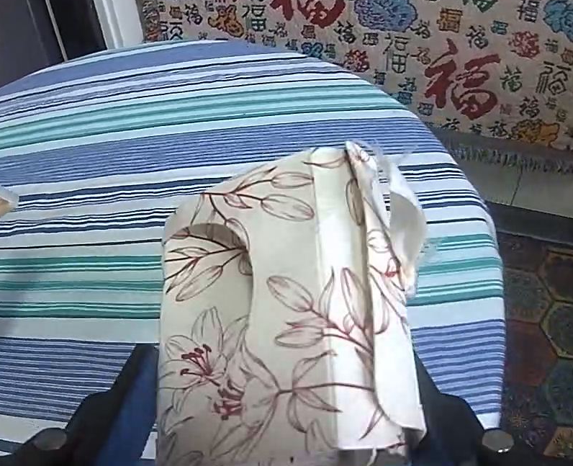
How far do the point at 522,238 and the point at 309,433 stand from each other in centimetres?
92.8

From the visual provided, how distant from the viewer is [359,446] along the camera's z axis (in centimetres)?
7.4

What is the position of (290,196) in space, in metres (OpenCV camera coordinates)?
(0.001, -0.009, 0.109)

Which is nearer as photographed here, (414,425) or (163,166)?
(414,425)

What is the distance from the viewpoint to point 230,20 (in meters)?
0.654

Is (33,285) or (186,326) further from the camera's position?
(33,285)

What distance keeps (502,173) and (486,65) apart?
0.229m

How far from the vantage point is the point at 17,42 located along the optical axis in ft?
2.404

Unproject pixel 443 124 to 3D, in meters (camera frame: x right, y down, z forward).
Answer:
(0.261, -0.178, 0.684)

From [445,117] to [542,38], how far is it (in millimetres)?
212

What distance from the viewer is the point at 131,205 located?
0.306m

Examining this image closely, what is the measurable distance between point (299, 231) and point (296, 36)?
0.628 m

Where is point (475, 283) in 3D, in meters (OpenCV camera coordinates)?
(0.113, 0.030, 0.246)

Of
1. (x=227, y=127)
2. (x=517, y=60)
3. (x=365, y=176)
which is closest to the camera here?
(x=365, y=176)

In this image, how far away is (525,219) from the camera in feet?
2.651

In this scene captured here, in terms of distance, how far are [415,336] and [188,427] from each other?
16.1 centimetres

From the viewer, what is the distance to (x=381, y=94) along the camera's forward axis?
40.0cm

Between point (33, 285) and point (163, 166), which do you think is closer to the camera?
point (33, 285)

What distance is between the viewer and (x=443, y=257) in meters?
0.260

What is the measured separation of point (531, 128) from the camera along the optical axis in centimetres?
62.9

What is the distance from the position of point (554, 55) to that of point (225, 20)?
51.9cm

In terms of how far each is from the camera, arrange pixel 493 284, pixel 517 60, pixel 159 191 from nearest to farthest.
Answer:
pixel 493 284, pixel 159 191, pixel 517 60

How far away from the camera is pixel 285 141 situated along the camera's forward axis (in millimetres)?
349
